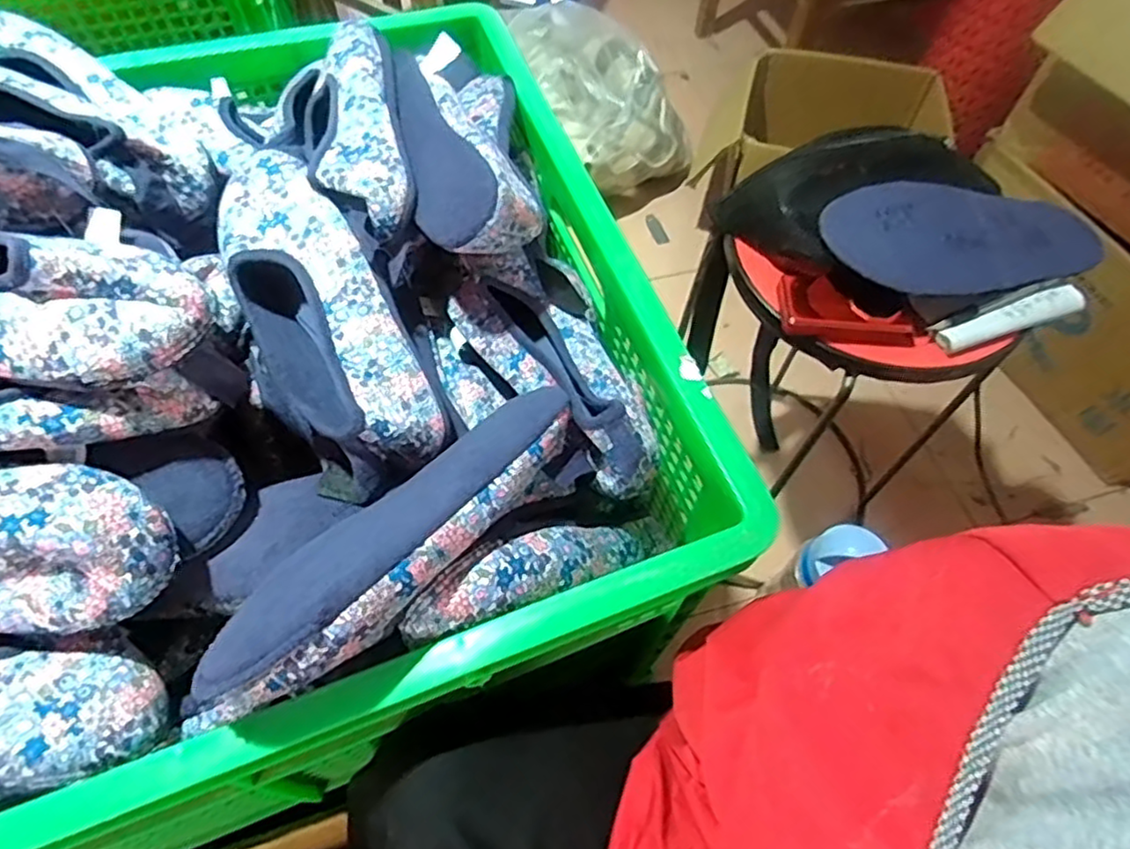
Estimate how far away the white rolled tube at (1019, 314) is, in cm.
58.3
